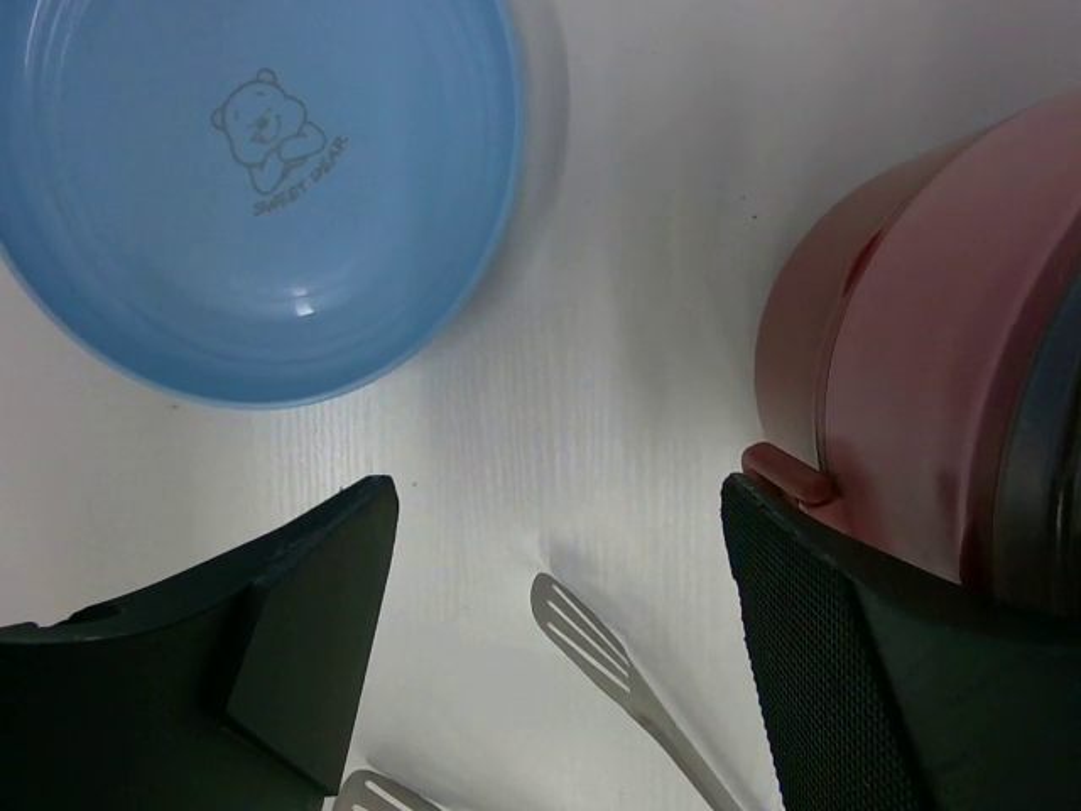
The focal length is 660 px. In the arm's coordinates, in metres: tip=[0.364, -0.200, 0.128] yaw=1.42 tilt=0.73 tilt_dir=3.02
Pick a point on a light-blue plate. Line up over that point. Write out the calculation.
Light-blue plate: pixel (257, 193)
Going straight down, the gripper lands at: (566, 416)
Offset right in the picture ≈ -0.115 m
Offset up in the picture ≈ 0.086 m
Picture right, in the arm's axes = (cos(yaw), sin(yaw)) = (cos(1.42), sin(1.42)) = (0.150, 0.989)
Picture up, in the arm's axes = (-sin(yaw), cos(yaw)) = (-0.989, 0.150)
Move = offset right · picture right + offset up · picture up = -0.115 · (0.150, 0.989) + 0.086 · (-0.989, 0.150) = (-0.102, -0.101) m
New position = tip + move = (0.364, -0.200) + (-0.102, -0.101) = (0.262, -0.301) m
Distance to move = √((-0.102)² + (-0.101)²) = 0.144 m
Lined up already (within 0.02 m)? 0.144 ≥ 0.02, so no
